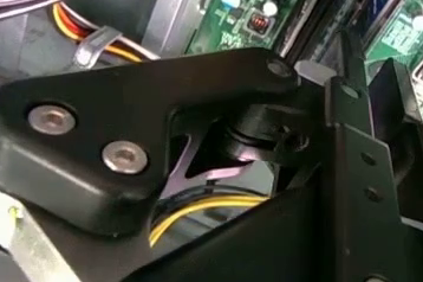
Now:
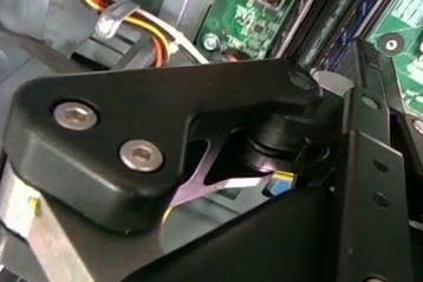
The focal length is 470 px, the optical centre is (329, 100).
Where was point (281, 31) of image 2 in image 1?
hidden
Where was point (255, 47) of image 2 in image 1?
hidden
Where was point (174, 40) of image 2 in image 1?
hidden
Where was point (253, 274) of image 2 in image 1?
on the gripper
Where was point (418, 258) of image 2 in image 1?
on the gripper
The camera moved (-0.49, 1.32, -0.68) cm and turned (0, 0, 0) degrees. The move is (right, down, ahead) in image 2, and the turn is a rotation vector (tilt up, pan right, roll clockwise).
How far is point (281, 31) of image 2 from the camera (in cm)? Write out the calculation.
Match in image 1: hidden, so can't triangulate
Depth by eye ≈ 20.2 cm
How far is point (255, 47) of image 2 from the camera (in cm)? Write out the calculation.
Match in image 1: hidden, so can't triangulate
Depth by eye ≈ 22.5 cm
